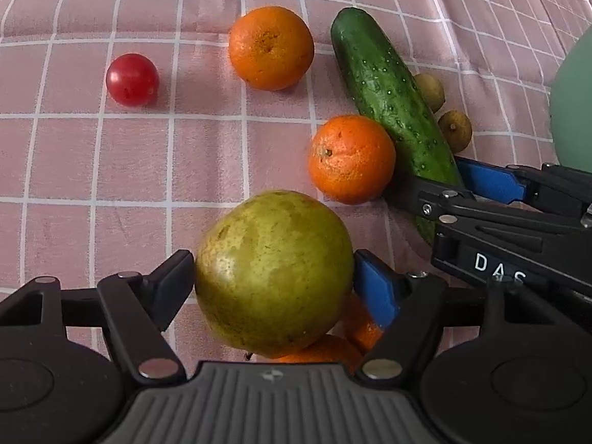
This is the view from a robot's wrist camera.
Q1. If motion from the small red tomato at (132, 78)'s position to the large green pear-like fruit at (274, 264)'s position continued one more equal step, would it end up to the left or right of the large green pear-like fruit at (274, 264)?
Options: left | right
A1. right

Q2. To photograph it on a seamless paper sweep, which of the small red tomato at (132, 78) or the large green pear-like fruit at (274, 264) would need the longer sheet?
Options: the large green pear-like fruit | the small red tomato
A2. the large green pear-like fruit

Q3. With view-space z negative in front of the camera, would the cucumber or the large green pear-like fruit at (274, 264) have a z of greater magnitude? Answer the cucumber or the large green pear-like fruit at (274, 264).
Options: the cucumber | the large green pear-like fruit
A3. the cucumber

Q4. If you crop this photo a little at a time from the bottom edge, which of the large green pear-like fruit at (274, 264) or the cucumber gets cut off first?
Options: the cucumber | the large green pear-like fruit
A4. the large green pear-like fruit

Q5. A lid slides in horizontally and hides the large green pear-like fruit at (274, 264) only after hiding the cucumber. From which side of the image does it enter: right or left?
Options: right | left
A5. right

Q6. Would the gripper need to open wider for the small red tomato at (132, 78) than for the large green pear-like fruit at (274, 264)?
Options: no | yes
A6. no

